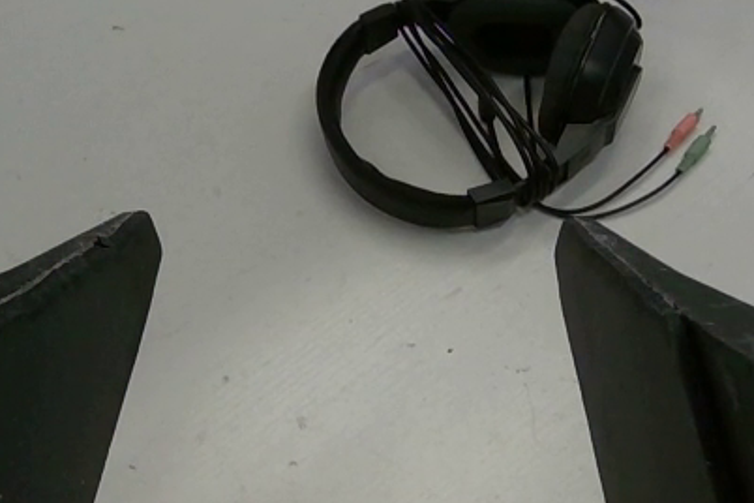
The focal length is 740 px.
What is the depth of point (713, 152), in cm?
44.9
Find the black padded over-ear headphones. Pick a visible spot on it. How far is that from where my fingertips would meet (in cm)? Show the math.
Where the fingertips would meet: pixel (353, 232), depth ≈ 14.9 cm
Black padded over-ear headphones: pixel (526, 25), depth ≈ 44.8 cm
Forward = object depth − fingertip depth = 44.8 − 14.9 = 29.9 cm
Right of the fingertips ≈ 9.4 cm
Down from the fingertips ≈ -9.2 cm
Total distance = √(forward² + right² + down²) = √(29.9² + 9.4² + (-9.2)²) = 32.7 cm
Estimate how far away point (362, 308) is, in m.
0.39
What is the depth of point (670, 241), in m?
0.41
